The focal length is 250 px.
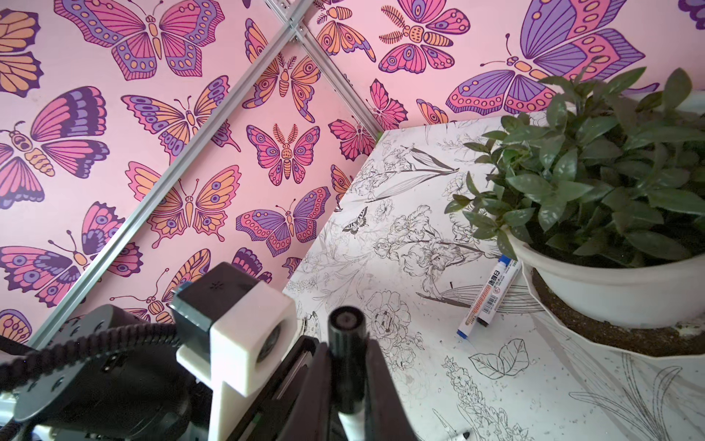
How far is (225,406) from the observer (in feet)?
0.377

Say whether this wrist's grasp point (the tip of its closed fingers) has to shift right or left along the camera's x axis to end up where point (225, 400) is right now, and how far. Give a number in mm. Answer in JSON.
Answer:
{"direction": "left", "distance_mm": 54}

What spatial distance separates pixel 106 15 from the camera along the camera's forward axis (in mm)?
501

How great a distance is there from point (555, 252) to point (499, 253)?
16.8 cm

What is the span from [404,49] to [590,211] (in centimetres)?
50.0

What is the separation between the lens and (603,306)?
217mm

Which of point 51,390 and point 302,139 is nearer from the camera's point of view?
point 51,390

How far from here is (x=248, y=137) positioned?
67.0 centimetres

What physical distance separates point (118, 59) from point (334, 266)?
625 millimetres

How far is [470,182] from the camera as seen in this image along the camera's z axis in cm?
22.9

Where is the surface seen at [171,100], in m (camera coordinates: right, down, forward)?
(-0.406, -0.249, 0.577)

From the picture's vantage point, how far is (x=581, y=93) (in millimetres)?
185

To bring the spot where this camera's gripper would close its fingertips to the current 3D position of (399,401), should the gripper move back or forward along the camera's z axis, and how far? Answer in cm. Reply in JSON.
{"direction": "back", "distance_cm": 2.8}

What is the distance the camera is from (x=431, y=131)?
62.2 centimetres

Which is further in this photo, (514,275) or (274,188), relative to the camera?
(274,188)

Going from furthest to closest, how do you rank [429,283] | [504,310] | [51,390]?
[429,283]
[504,310]
[51,390]

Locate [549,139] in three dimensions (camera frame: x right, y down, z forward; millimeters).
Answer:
(145, -50, 177)

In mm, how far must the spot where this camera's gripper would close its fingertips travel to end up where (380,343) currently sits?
354

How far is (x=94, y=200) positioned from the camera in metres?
0.544

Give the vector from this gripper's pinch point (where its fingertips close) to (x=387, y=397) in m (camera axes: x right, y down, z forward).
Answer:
(0.012, -0.004, -0.028)

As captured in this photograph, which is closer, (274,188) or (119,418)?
(119,418)

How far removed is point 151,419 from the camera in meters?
0.148

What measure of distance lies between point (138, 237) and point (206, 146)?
0.257 metres

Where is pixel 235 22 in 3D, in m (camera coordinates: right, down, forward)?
(-0.271, -0.443, 0.610)

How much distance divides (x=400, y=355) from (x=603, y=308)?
0.814 ft

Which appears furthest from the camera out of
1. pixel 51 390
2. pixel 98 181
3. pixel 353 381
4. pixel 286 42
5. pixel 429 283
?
pixel 286 42

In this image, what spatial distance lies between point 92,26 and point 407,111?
71.3cm
